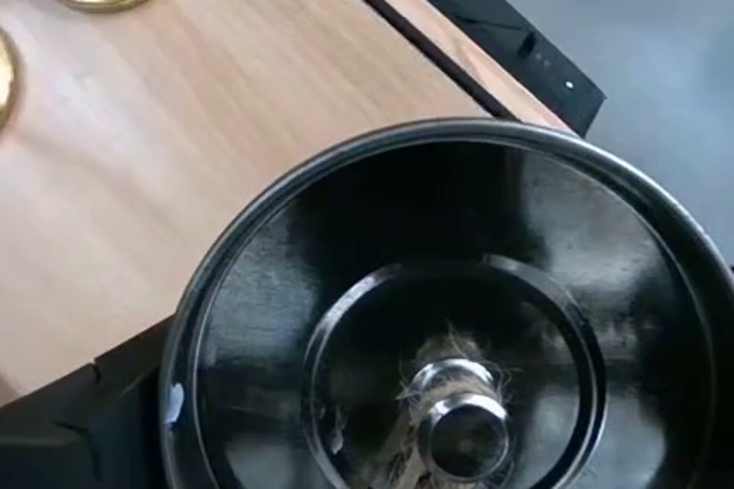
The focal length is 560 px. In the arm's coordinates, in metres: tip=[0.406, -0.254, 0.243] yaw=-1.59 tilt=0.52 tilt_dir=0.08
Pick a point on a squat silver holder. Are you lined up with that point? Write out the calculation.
Squat silver holder: at (459, 325)
Spot straight below the gripper: (447, 312)
Error right in the picture ≈ 0.000 m
Error up in the picture ≈ -0.001 m
Picture right, in the arm's axes = (cos(yaw), sin(yaw)) = (cos(-1.59), sin(-1.59)) = (-0.019, -1.000)
Picture up, in the arm's axes = (-sin(yaw), cos(yaw)) = (1.000, -0.019)
Move = error right × picture right + error up × picture up = 0.000 × (-0.019, -1.000) + (-0.001) × (1.000, -0.019) = (-0.001, 0.000) m
Target = tip + move = (0.406, -0.254) + (-0.001, 0.000) = (0.405, -0.254) m
Distance to move = √((-0.001)² + 0.000²) = 0.001 m
Lined up (within 0.02 m)? 0.001 < 0.02, so yes
